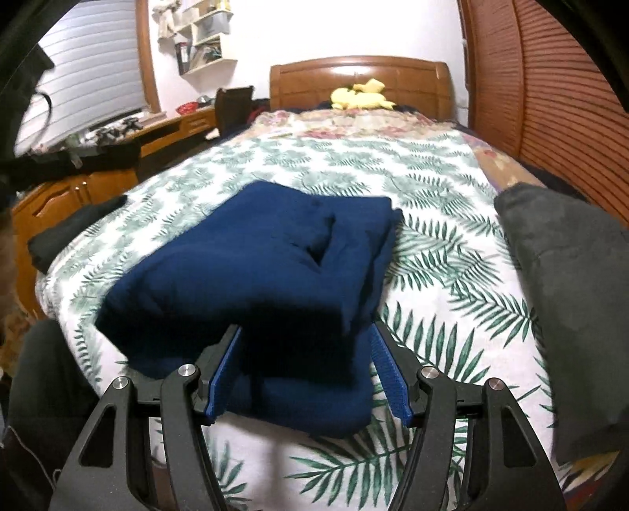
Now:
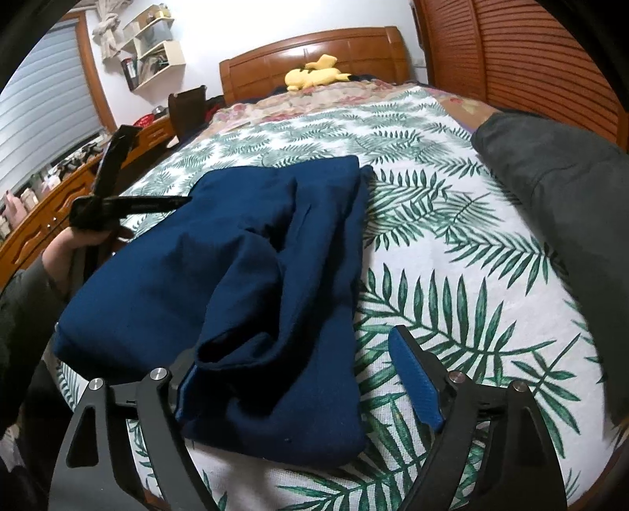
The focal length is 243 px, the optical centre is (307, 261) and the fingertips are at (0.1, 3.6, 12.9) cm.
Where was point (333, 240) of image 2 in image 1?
[364, 278]
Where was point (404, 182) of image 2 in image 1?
[427, 231]
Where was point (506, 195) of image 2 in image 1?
[512, 259]
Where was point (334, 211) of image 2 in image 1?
[367, 252]
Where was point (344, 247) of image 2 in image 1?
[371, 284]
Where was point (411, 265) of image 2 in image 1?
[418, 307]
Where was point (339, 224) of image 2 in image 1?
[370, 264]
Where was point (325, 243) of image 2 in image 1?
[359, 278]
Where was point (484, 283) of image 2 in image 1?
[472, 332]
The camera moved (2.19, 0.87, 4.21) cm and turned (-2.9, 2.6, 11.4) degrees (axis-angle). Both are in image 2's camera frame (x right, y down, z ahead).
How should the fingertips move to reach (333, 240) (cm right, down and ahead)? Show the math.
Same point in image 1: (364, 278)
Lens distortion: too large to triangulate
Depth by eye ~ 16.6 cm
Right of the camera = (x - centre x) * depth / focal length = (333 - 307) * 16.6 / 243 = 1.8 cm
Down from the camera = (y - centre y) * depth / focal length = (240 - 261) * 16.6 / 243 = -1.4 cm
Offset = (right, down, depth) - fingertips = (1.8, -1.4, 16.6) - (0.1, 3.6, 12.9) = (1.7, -5.0, 3.7) cm
If I closed now, would that point be between the fingertips? no
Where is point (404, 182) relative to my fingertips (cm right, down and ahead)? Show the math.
Same point in image 1: (427, 231)
Lens distortion: too large to triangulate
Depth by eye ~ 27.6 cm
Right of the camera ~ 12.2 cm
Down from the camera ~ -9.9 cm
Offset = (right, down, depth) - fingertips = (12.2, -9.9, 27.6) - (0.1, 3.6, 12.9) = (12.1, -13.5, 14.7) cm
If I closed now, would that point be between the fingertips? no
